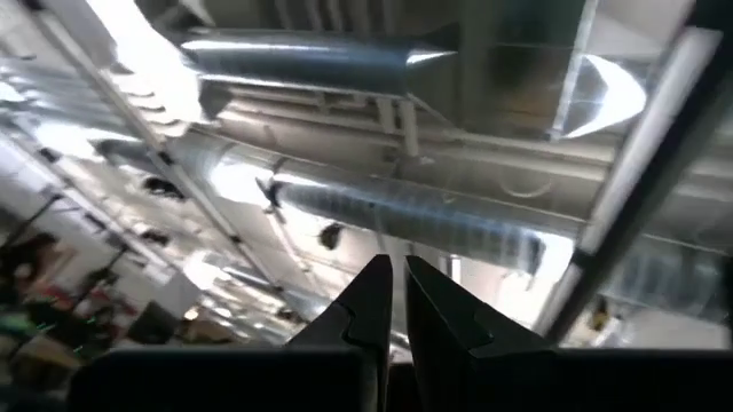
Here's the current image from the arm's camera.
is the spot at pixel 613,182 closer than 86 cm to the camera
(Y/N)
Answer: N
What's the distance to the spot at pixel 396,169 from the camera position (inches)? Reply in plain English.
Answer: From the viewpoint of this photo, the spot at pixel 396,169 is 115.5 in away.
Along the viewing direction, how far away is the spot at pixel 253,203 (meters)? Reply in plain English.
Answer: Along the camera's viewing axis, the spot at pixel 253,203 is 3.735 m out.
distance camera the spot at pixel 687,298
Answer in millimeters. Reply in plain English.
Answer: The spot at pixel 687,298 sits 2171 mm from the camera.
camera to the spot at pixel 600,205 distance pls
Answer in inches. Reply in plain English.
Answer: The distance between the lens and the spot at pixel 600,205 is 62.1 in.
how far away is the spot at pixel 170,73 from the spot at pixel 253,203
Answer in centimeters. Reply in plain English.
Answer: Taking depth into account, the spot at pixel 253,203 and the spot at pixel 170,73 are 143.1 cm apart.
